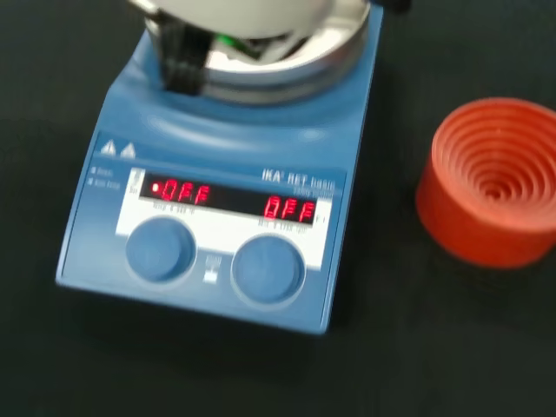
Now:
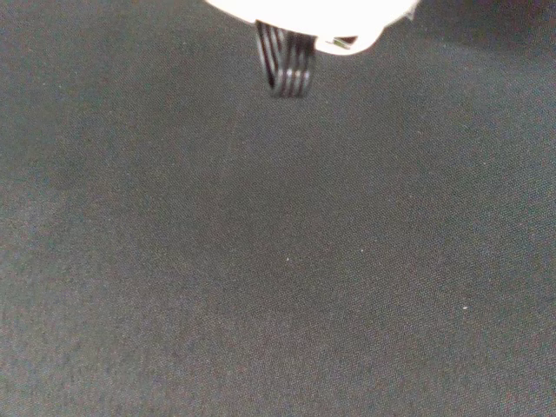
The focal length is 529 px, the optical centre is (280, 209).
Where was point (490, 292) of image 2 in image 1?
out of view
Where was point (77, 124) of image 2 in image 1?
out of view
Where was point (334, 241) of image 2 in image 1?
out of view
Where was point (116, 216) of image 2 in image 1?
out of view
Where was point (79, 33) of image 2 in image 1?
out of view
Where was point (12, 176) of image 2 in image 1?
out of view
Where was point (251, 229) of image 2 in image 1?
out of view
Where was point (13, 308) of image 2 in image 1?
out of view
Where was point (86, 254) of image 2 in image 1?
out of view
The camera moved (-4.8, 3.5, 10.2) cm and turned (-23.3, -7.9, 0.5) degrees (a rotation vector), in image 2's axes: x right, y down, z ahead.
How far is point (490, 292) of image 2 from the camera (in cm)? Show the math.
Same point in image 1: out of view, so can't triangulate
Depth by eye ≈ 20.2 cm
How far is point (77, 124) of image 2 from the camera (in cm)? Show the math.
Same point in image 1: out of view, so can't triangulate
Depth by eye ≈ 23.5 cm
